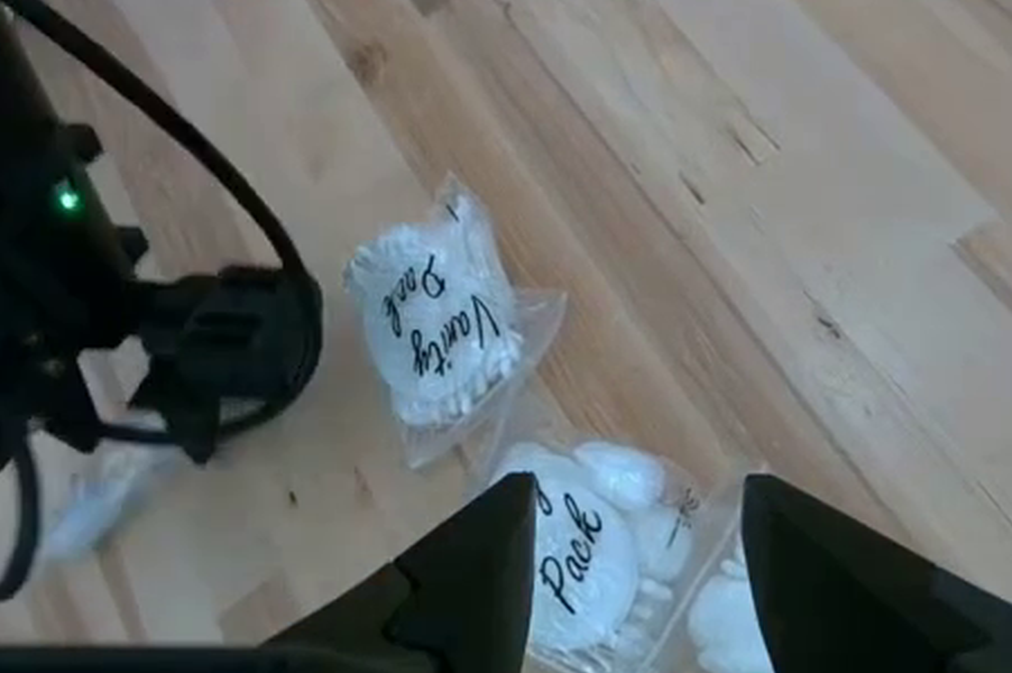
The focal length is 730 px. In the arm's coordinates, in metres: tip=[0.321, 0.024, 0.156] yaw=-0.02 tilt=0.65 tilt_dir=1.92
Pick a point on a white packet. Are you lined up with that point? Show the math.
White packet: at (463, 330)
Going straight down, the gripper lands at: (718, 532)
Error right in the picture ≈ -0.092 m
Error up in the picture ≈ 0.076 m
Picture right, in the arm's axes = (cos(yaw), sin(yaw)) = (cos(-0.02), sin(-0.02)) = (1.000, -0.020)
Picture up, in the arm's axes = (-sin(yaw), cos(yaw)) = (0.020, 1.000)
Move = error right * picture right + error up * picture up = -0.092 * (1.000, -0.020) + 0.076 * (0.020, 1.000) = (-0.090, 0.078) m
Target = tip + move = (0.321, 0.024) + (-0.090, 0.078) = (0.231, 0.102) m
Distance to move = sqrt((-0.090)^2 + 0.078^2) = 0.119 m
Lined up (within 0.02 m)? 0.119 >= 0.02, so no
